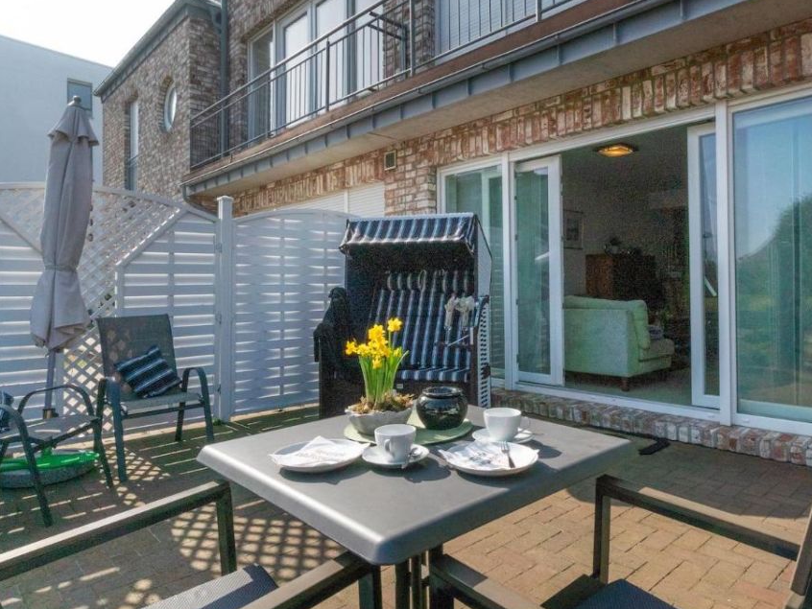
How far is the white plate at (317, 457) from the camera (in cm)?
152.6
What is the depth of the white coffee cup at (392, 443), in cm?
151.7
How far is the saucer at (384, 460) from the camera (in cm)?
155.7
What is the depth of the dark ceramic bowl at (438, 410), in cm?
187.1
